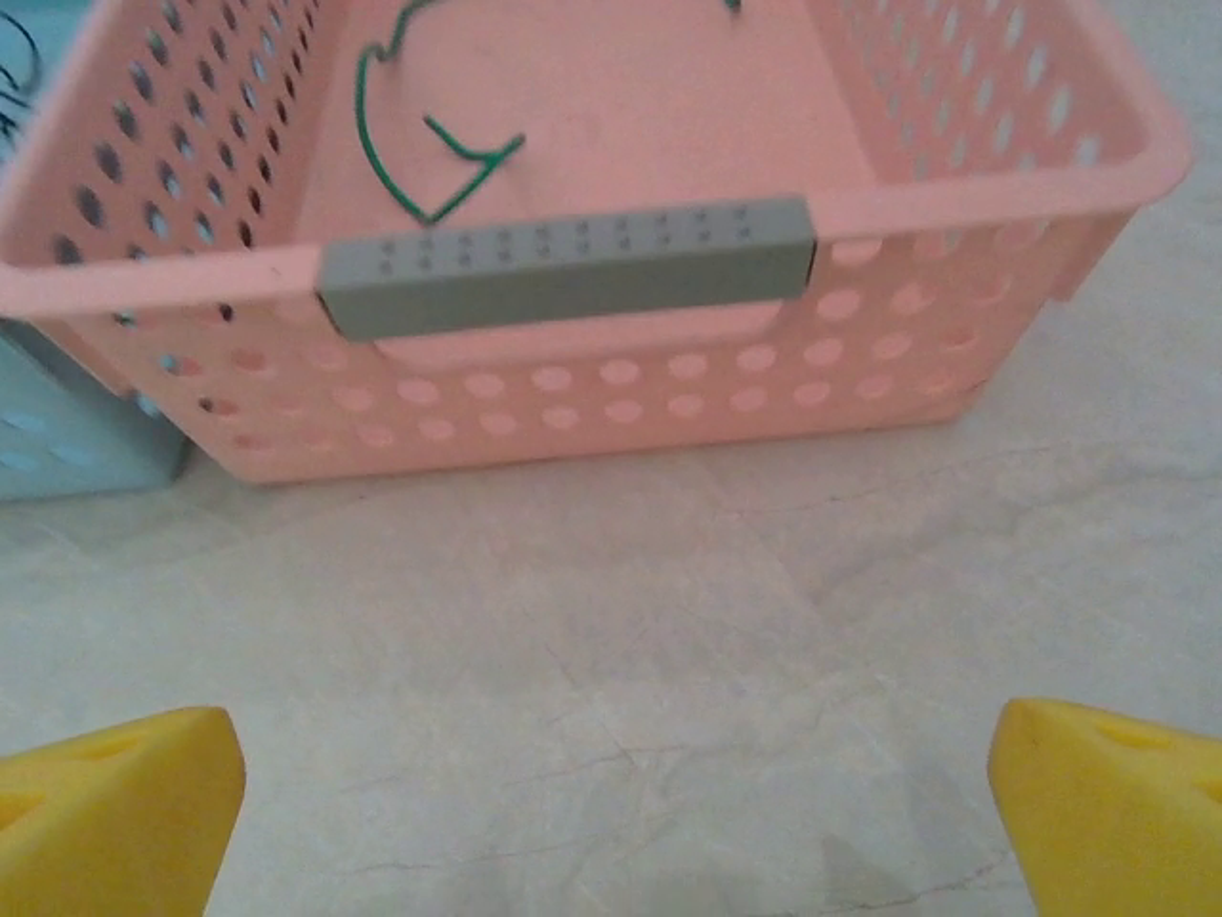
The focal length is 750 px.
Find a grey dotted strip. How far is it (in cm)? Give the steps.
Location: (568, 264)
Edge pixels: (319, 294), (813, 244)
Size in the image = sqrt((813 - 319)^2 + (294 - 244)^2) = 497 px
True size ≈ 7.8 cm
Depth = focal length * true size / size in the image = 750 * 7.8 / 497 = 11.8 cm
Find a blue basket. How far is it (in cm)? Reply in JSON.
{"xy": [77, 449], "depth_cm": 18.0}
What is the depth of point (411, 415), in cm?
16.7
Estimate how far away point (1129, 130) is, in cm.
12.8
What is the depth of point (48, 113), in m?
0.151
